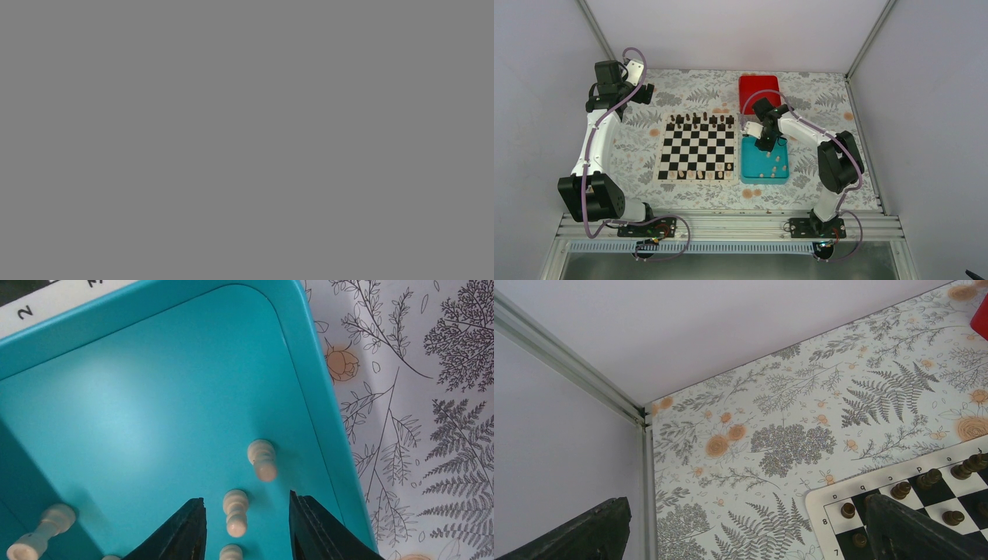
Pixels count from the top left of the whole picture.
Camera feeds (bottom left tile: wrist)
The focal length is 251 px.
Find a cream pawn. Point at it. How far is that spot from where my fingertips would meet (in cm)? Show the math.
Where the fingertips would meet: at (253, 511), depth ≈ 9.5 cm
Cream pawn: at (235, 512), depth ≈ 13.7 cm
Ahead = object depth − fingertip depth = 13.7 − 9.5 = 4.2 cm
Right of the fingertips ≈ -0.9 cm
Down from the fingertips ≈ 1.5 cm
Distance = √(ahead² + right² + down²) = √(4.2² + (-0.9)² + 1.5²) = 4.5 cm
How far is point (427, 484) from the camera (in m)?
0.166
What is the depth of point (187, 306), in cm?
12.1
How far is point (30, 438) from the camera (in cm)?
13.5
